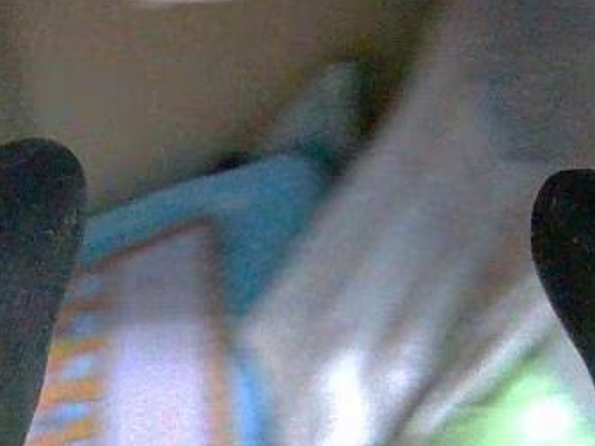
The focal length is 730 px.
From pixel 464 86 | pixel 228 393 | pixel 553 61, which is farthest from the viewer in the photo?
pixel 228 393

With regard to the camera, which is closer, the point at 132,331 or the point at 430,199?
the point at 430,199

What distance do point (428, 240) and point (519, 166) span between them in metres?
0.08

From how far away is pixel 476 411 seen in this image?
1.211 feet

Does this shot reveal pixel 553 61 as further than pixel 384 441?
No

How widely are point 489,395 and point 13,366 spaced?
1.063 feet

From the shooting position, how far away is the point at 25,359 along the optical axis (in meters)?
0.08

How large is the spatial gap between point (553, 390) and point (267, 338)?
0.23m

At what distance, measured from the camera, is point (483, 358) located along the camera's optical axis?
1.234 ft

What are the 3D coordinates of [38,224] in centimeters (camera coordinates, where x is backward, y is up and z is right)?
(-8.1, 0.0, -2.9)

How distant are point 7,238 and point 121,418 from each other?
48.9 cm

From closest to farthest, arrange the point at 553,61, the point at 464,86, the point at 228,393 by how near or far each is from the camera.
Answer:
1. the point at 553,61
2. the point at 464,86
3. the point at 228,393

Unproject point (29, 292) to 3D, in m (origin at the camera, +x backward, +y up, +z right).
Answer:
(-0.080, -0.008, -0.030)

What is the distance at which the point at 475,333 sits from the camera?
0.39 m

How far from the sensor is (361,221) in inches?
19.34

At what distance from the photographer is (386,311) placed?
0.46 m

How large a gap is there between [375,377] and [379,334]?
0.083 ft

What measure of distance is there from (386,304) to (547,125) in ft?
0.51

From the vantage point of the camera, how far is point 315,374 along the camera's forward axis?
48.1 centimetres

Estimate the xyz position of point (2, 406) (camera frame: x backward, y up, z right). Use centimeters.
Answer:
(-7.5, -1.9, -3.0)

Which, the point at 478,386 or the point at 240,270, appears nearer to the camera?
the point at 478,386

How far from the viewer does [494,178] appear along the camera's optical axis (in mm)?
399

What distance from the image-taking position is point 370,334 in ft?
1.52
